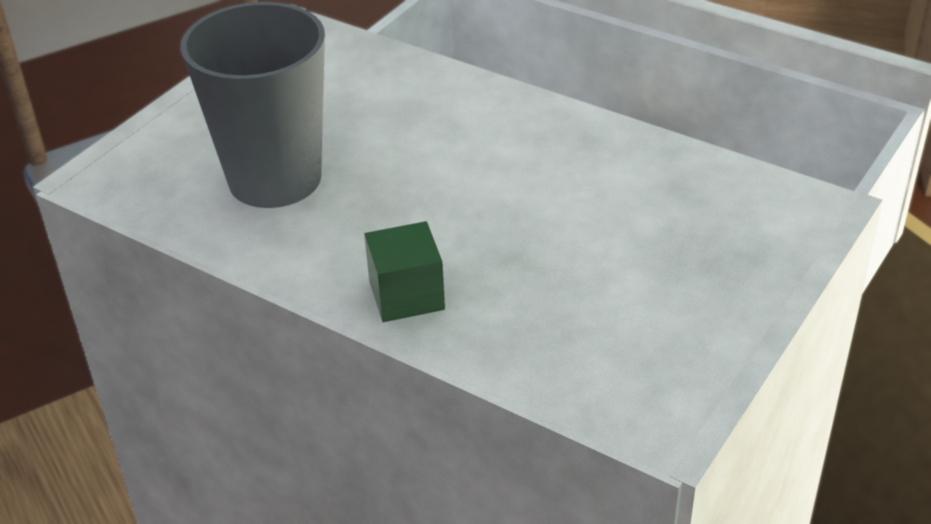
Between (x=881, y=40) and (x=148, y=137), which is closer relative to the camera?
(x=148, y=137)

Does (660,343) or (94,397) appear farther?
(94,397)

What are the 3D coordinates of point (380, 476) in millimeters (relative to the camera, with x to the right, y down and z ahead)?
(-44, 112, 692)

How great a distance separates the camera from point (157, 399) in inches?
30.97

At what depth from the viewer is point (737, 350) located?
2.028ft

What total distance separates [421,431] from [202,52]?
0.228 m

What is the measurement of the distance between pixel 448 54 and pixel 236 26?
333 mm

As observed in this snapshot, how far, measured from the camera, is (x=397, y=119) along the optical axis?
76.7 cm

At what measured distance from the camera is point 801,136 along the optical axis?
2.893ft

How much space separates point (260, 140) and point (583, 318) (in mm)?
188

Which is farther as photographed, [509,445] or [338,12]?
[338,12]

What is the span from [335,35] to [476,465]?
0.329 m

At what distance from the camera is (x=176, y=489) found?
846 mm

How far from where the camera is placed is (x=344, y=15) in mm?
3244

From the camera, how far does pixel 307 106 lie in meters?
0.672

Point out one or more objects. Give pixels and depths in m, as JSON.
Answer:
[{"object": "cube", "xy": [405, 271], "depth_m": 0.622}]

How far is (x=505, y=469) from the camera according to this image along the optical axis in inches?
24.53

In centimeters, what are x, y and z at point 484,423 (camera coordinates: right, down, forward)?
(0.9, 7.4, 61.0)
